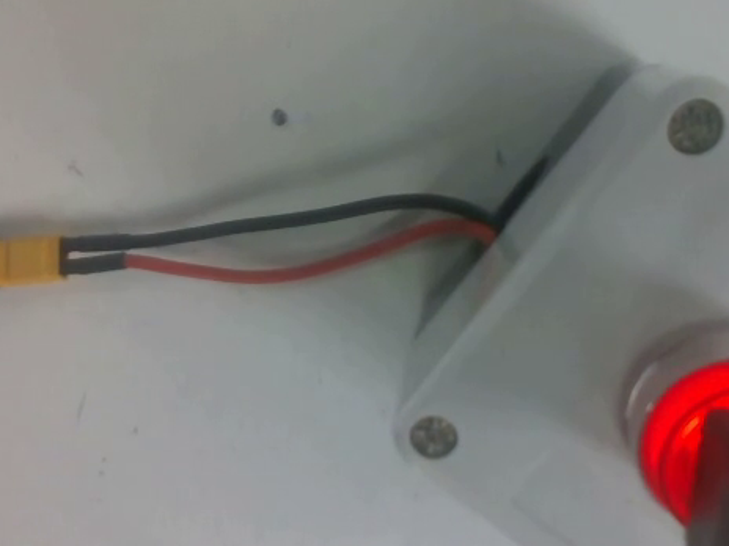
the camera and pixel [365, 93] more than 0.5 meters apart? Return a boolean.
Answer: False
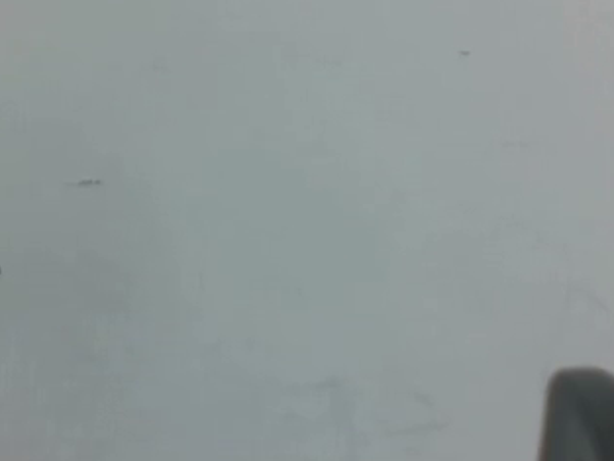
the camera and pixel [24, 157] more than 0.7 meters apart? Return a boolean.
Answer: False
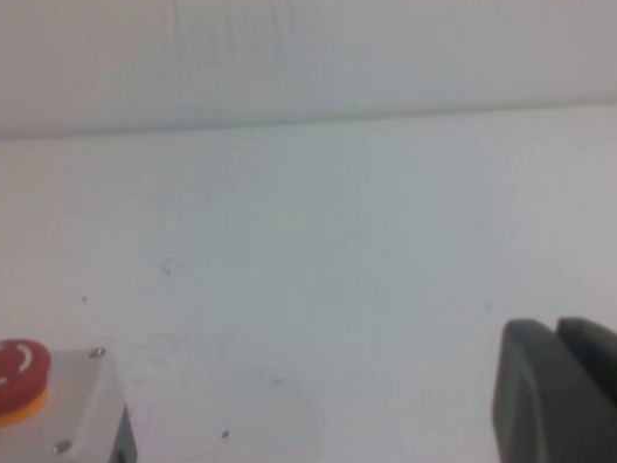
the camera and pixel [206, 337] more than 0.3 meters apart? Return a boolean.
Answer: True
